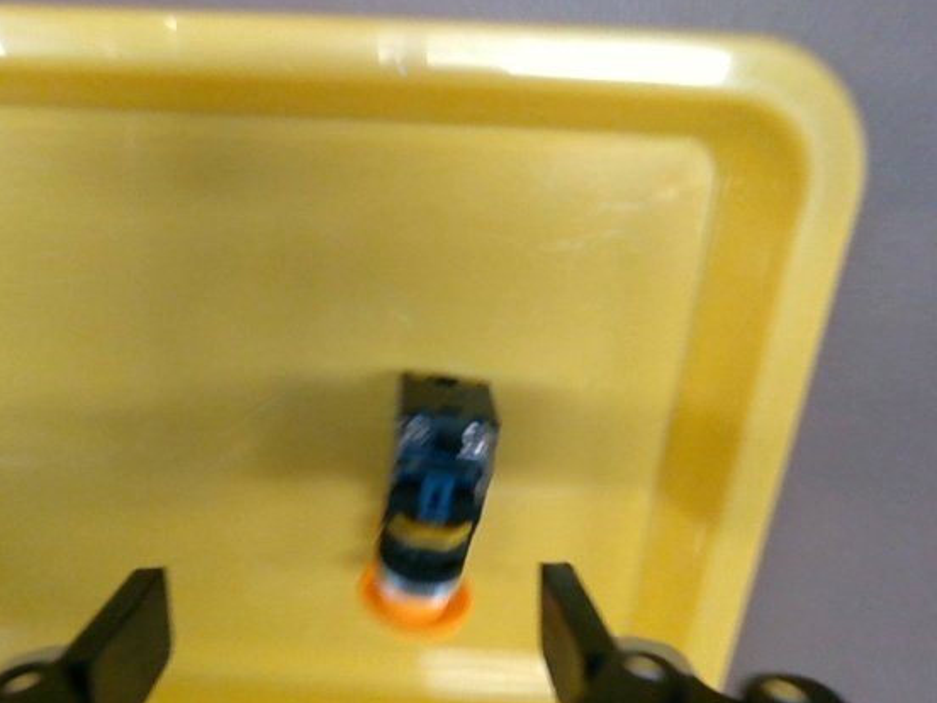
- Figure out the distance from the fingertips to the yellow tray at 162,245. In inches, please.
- about 4.6 inches
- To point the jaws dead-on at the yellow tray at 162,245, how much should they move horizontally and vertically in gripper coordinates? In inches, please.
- 2.5 inches to the left and 3.3 inches up
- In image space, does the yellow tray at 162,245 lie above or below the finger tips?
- above
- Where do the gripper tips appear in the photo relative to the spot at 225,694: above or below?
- above
